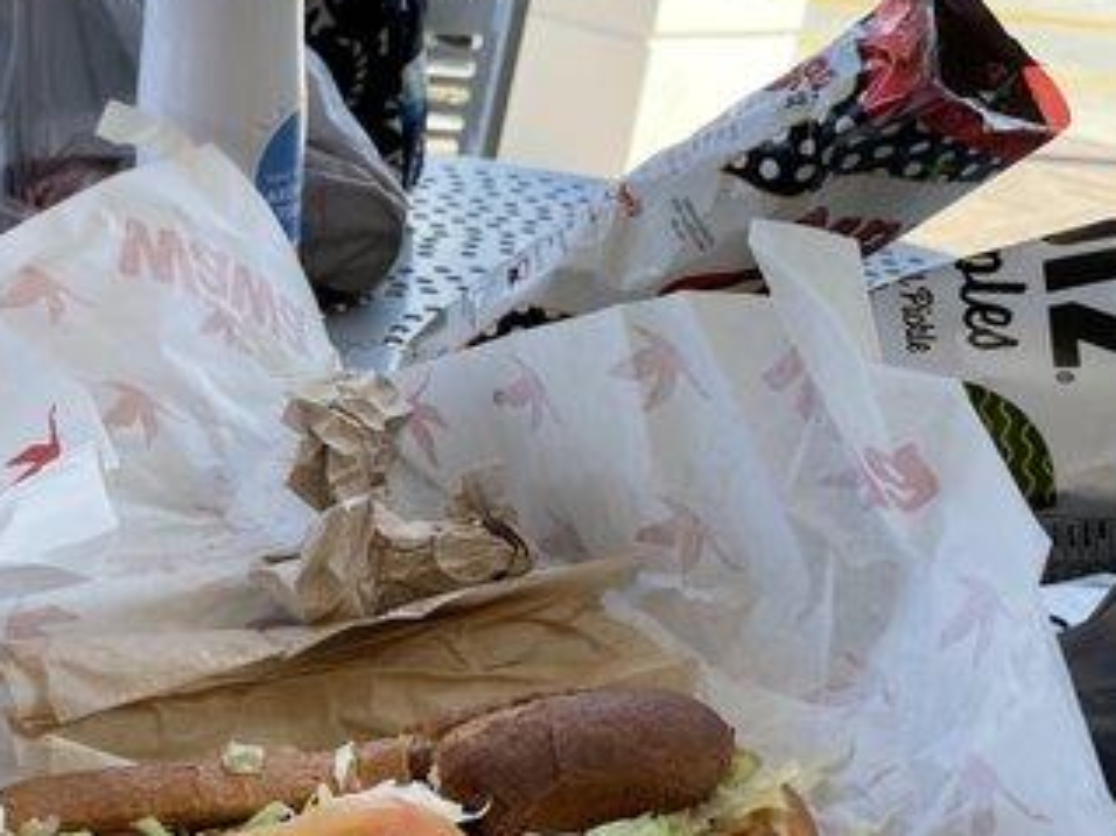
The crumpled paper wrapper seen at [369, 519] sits 0.663 meters from the camera.
